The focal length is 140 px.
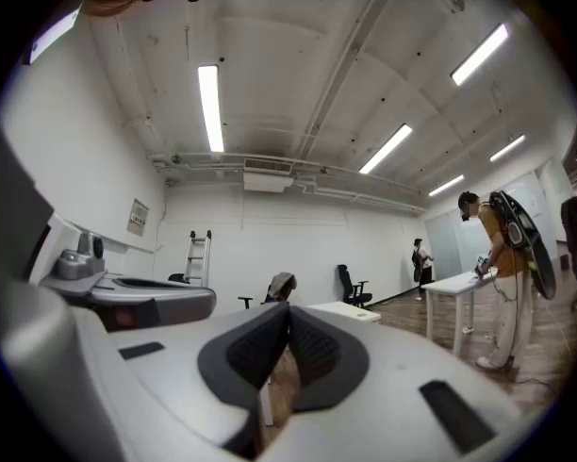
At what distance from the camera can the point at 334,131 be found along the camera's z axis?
7.894 ft

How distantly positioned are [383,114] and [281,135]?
199.2 centimetres

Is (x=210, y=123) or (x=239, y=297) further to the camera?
(x=239, y=297)

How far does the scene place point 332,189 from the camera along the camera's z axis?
116.79 inches

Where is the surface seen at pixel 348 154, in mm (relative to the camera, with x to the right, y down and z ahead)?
(1415, -1821, 2987)

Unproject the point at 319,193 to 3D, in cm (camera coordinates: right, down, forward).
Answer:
(68.0, -82.9, 306.7)

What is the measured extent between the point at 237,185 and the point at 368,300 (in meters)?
3.79

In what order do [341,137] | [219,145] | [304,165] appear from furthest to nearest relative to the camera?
[304,165] → [341,137] → [219,145]

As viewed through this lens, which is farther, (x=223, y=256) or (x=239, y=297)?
(x=223, y=256)

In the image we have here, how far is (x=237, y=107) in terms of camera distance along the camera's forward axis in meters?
1.74

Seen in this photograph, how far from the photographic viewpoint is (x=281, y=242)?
2.98 metres

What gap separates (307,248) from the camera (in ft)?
10.14

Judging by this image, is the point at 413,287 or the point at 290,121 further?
the point at 413,287

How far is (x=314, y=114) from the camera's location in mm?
1800

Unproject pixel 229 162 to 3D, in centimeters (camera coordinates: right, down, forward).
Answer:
(-124.1, -144.5, 271.1)

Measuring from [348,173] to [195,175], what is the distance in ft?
12.09

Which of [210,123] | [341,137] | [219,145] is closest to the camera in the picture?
[210,123]

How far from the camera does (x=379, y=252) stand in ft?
11.65

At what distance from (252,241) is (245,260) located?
1.321 ft

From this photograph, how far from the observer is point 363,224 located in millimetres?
3686

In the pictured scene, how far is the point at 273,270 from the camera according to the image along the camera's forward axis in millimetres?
2771

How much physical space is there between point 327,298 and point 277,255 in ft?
4.70

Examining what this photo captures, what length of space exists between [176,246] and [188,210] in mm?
793
